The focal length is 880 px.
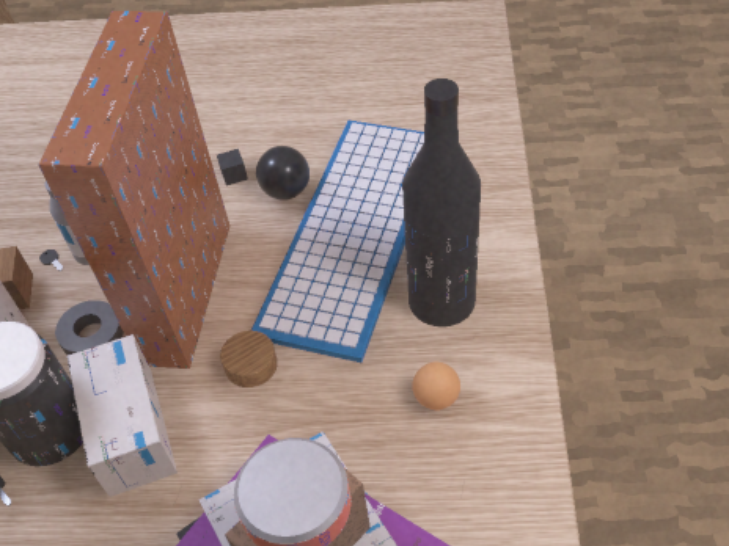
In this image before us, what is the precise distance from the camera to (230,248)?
106.7 cm

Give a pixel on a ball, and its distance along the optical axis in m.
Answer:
(282, 173), 1.061 m

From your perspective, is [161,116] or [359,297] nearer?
[161,116]

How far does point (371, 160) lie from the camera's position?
112.0 centimetres

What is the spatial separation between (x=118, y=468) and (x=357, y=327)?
288 mm

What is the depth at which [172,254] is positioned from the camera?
0.890 m

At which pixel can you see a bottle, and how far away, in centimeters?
(442, 215), 83.0 centimeters

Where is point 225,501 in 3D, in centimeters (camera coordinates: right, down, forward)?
(-12.3, 20.3, 77.3)

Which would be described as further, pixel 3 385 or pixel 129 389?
pixel 129 389

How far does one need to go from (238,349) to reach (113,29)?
34.3cm

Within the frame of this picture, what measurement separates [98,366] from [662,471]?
123.2 centimetres

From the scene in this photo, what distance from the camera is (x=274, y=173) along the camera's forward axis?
1.062 meters

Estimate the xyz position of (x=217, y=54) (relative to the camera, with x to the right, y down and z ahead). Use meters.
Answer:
(-0.216, -0.322, 1.307)

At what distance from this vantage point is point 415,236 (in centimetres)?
87.0

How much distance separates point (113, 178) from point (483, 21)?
746 millimetres

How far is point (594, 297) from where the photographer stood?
78.65 inches

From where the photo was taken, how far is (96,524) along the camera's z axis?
0.854 m

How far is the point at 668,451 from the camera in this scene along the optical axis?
174.5 centimetres

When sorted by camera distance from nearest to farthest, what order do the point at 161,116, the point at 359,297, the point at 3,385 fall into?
the point at 3,385, the point at 161,116, the point at 359,297
